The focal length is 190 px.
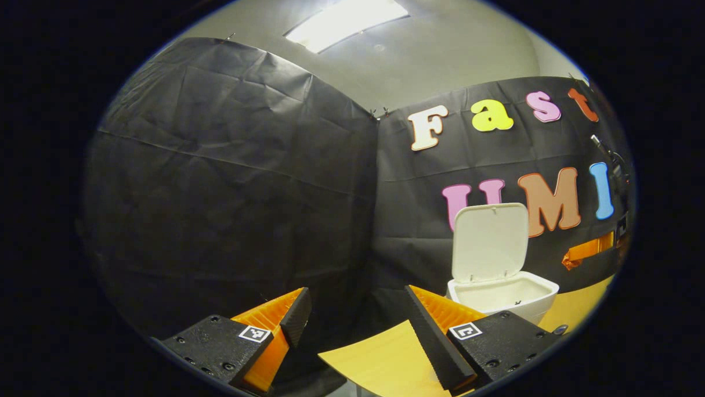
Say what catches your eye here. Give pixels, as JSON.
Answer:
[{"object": "white bin", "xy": [507, 295]}]

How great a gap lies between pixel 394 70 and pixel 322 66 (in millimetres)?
909

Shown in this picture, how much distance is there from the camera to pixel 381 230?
3.466ft

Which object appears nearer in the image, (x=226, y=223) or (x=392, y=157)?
(x=226, y=223)

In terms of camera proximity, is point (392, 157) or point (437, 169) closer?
point (437, 169)

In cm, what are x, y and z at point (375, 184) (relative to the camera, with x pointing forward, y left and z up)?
(108.2, -13.8, 9.2)

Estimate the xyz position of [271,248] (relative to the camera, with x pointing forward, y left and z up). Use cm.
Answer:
(49.4, 24.5, -17.0)

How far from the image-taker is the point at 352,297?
2.626ft

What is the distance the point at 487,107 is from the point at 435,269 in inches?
40.00

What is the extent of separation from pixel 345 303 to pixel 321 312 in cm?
16.2

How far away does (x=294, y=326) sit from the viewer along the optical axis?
8.7 cm

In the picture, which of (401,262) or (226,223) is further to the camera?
(401,262)

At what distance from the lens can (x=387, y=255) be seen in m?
0.991

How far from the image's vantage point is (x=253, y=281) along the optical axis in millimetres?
428

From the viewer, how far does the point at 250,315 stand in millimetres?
74

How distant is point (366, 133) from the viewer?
1050 millimetres

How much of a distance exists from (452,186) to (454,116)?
17.97 inches

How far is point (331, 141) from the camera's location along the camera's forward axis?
77.5cm
